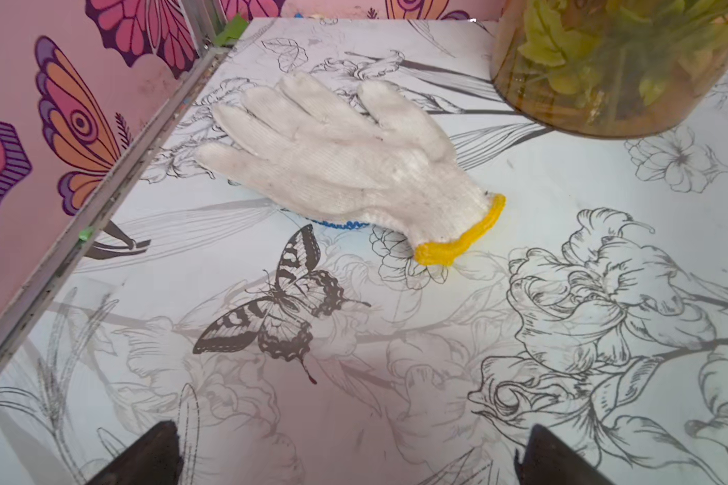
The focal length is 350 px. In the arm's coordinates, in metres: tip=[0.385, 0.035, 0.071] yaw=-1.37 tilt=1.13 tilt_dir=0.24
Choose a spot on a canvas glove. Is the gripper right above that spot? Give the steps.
Canvas glove: at (345, 168)
Where the gripper would land: (363, 474)
Offset right in the picture ~ -0.008 m
Offset up in the picture ~ 0.159 m
Picture right, in the arm's axes = (cos(yaw), sin(yaw)) = (cos(-1.37), sin(-1.37)) = (0.199, -0.980)
Picture up, in the arm's axes = (-sin(yaw), cos(yaw)) = (0.980, 0.199)
Move = offset right * picture right + offset up * picture up = -0.008 * (0.199, -0.980) + 0.159 * (0.980, 0.199) = (0.154, 0.039) m
Goal = tip + move = (0.385, 0.035) + (0.154, 0.039) = (0.539, 0.074) m
Length of the move = sqrt(0.154**2 + 0.039**2) = 0.159 m
Lined up (within 0.02 m)? 0.159 >= 0.02, so no
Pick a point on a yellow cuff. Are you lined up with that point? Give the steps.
Yellow cuff: at (431, 252)
Where the gripper would land: (363, 474)
Offset right in the picture ~ 0.036 m
Offset up in the picture ~ 0.083 m
Picture right, in the arm's axes = (cos(yaw), sin(yaw)) = (cos(-1.37), sin(-1.37)) = (0.199, -0.980)
Picture up, in the arm's axes = (-sin(yaw), cos(yaw)) = (0.980, 0.199)
Move = offset right * picture right + offset up * picture up = 0.036 * (0.199, -0.980) + 0.083 * (0.980, 0.199) = (0.089, -0.019) m
Goal = tip + move = (0.385, 0.035) + (0.089, -0.019) = (0.474, 0.016) m
Length of the move = sqrt(0.089**2 + (-0.019)**2) = 0.091 m
Lined up (within 0.02 m)? 0.091 >= 0.02, so no
